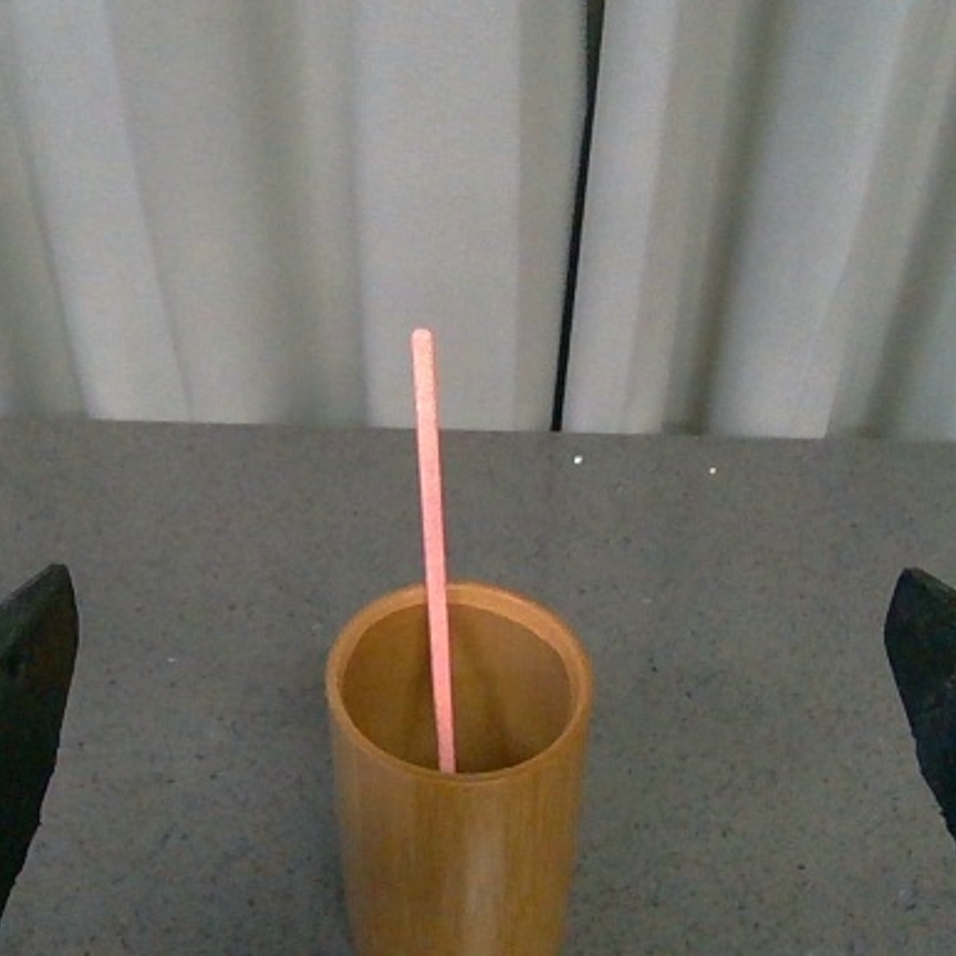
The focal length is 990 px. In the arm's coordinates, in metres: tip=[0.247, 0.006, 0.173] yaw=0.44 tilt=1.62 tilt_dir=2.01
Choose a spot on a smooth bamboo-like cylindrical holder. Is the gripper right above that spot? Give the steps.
Smooth bamboo-like cylindrical holder: pixel (456, 858)
Spot straight below the gripper: below the picture
Gap right in the picture ≈ 0.007 m
Gap up in the picture ≈ 0.106 m
Picture right, in the arm's axes = (cos(yaw), sin(yaw)) = (cos(0.44), sin(0.44)) = (0.905, 0.426)
Picture up, in the arm's axes = (-sin(yaw), cos(yaw)) = (-0.426, 0.905)
Move = gap right × picture right + gap up × picture up = 0.007 × (0.905, 0.426) + 0.106 × (-0.426, 0.905) = (-0.039, 0.099) m
Goal = tip + move = (0.247, 0.006) + (-0.039, 0.099) = (0.208, 0.105) m
Distance to move = √((-0.039)² + 0.099²) = 0.106 m
Lined up (within 0.02 m)? 0.106 ≥ 0.02, so no
